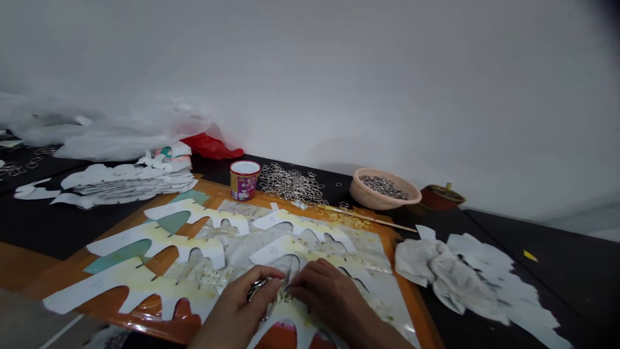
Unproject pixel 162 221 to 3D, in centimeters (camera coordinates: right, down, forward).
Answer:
(-31.8, 13.7, 28.5)

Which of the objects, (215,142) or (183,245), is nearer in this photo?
(183,245)

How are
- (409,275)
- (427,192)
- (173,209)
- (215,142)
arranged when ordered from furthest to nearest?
(427,192) > (215,142) > (409,275) > (173,209)

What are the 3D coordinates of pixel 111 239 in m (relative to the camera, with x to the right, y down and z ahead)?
(-0.363, 0.163, 0.220)

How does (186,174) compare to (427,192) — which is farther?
(427,192)

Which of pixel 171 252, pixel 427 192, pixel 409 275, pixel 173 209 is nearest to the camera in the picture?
pixel 171 252

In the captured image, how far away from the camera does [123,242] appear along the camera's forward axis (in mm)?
225

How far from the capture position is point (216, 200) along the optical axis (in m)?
0.38

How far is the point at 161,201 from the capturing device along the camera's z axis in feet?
1.06

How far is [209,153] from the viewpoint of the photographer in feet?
1.60

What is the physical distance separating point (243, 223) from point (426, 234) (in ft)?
1.58

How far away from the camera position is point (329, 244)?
0.38 meters

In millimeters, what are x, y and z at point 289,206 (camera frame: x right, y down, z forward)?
(-59, 117, 440)

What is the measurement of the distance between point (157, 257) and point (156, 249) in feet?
0.07

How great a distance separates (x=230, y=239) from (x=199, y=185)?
0.750 feet

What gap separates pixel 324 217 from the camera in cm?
44.8

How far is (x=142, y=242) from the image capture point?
0.24 metres

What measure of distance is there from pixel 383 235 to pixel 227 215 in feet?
1.30

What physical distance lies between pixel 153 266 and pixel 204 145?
0.43 meters

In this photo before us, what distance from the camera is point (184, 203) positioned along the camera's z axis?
33.4 centimetres

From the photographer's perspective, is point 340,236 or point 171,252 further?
point 340,236

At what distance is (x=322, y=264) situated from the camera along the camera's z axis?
28.6 centimetres

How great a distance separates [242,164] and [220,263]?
266 mm
